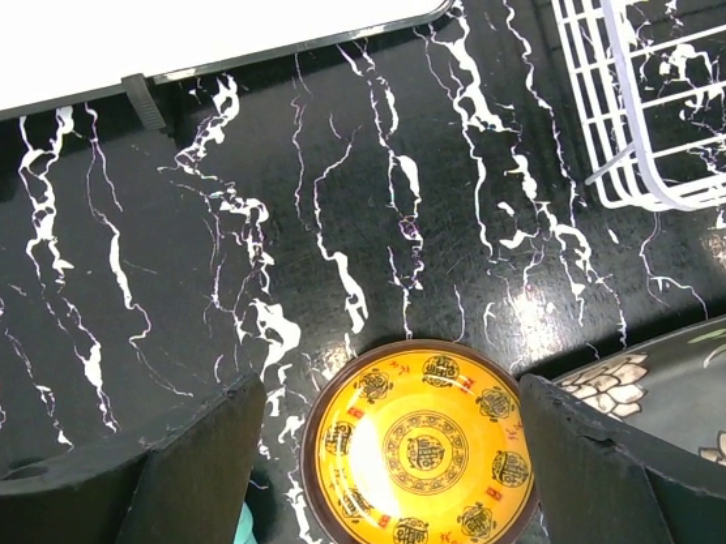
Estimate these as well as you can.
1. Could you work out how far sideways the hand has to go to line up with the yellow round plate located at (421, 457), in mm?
right: 15 millimetres
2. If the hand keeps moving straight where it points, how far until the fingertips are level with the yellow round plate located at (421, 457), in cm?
about 6.1 centimetres
